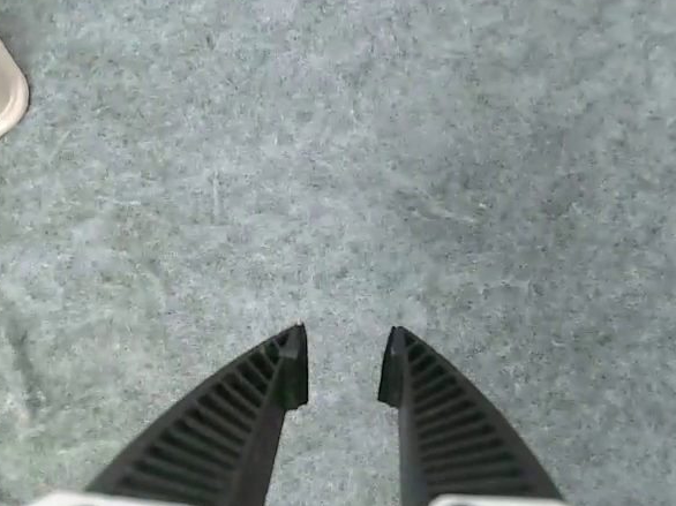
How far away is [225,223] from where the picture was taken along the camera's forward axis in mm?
228

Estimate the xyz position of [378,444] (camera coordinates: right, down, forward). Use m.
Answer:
(0.016, 0.077, 0.207)

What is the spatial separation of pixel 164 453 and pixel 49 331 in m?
0.177

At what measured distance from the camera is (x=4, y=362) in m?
0.236

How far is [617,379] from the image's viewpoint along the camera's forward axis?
0.196 meters

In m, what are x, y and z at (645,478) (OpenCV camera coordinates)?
(0.114, 0.084, 0.190)

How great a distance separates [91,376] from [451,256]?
6.44 inches

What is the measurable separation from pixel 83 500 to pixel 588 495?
185 millimetres

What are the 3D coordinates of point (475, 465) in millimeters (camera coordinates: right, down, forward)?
(23, 36, 87)

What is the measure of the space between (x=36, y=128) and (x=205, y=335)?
130 mm

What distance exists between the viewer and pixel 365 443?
208 mm

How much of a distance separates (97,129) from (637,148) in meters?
0.233

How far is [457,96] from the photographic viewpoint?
0.218 meters

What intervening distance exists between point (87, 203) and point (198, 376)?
9.5 centimetres

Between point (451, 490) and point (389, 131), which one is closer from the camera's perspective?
point (451, 490)

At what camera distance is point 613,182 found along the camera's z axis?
0.669 feet

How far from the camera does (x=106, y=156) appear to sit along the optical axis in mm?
241

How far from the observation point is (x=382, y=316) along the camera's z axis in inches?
8.39

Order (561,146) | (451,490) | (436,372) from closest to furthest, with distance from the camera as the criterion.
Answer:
1. (451,490)
2. (436,372)
3. (561,146)

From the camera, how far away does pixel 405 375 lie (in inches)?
4.45

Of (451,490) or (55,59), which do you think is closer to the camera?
(451,490)

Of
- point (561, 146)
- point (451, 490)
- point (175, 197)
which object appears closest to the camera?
point (451, 490)

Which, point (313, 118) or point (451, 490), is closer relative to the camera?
point (451, 490)
